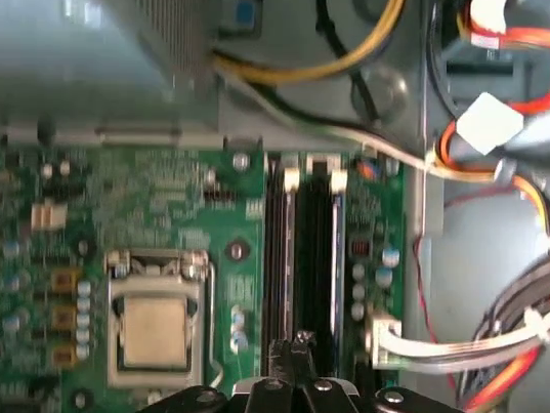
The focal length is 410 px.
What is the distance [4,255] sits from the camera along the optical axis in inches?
7.73

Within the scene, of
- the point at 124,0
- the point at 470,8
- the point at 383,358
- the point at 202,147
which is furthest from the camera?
the point at 202,147

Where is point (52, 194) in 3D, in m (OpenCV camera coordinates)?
(-0.109, -0.006, 0.195)

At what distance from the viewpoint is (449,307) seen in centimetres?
21.6

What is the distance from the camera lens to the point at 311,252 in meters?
0.19

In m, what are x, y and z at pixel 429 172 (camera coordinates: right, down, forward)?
(0.077, -0.017, 0.204)

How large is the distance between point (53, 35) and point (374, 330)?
0.522 ft

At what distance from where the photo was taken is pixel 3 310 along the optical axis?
19.7 centimetres

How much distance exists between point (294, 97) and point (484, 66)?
9.7cm

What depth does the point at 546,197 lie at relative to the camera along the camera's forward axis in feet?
0.55

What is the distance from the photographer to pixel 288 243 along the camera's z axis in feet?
0.62

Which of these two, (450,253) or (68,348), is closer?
(68,348)

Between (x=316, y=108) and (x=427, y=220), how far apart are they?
0.08 meters

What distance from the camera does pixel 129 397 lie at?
0.20 m

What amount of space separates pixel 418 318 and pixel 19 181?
211 mm

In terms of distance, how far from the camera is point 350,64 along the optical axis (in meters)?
0.16

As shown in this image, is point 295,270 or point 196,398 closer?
point 196,398

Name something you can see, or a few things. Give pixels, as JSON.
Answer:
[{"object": "cables", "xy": [499, 343]}]
